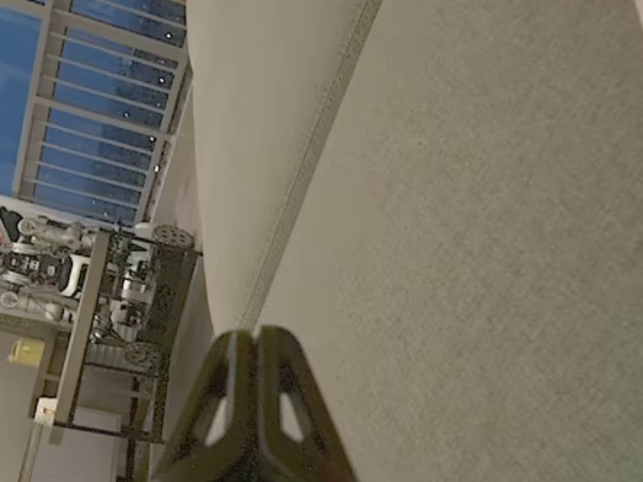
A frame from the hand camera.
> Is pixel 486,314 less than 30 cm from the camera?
Yes.
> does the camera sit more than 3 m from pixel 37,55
Yes.
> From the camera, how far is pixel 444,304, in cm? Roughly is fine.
25
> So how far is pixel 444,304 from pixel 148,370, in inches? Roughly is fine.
119
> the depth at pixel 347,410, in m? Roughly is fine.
0.30
